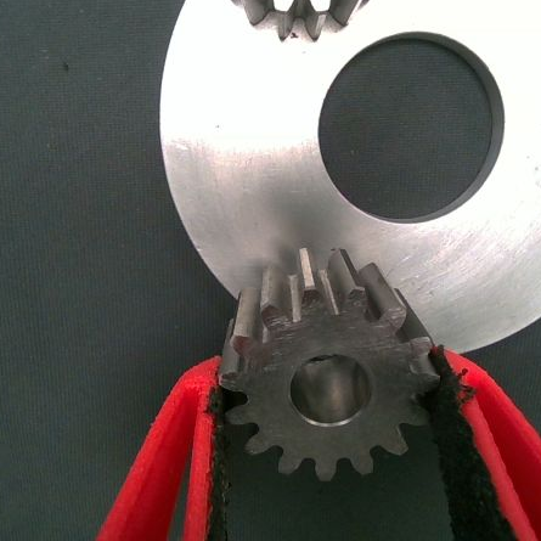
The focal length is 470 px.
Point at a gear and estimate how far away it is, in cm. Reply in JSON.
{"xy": [326, 351], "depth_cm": 8.4}
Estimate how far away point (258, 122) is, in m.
0.12
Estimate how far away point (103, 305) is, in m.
0.14
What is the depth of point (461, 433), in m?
0.08
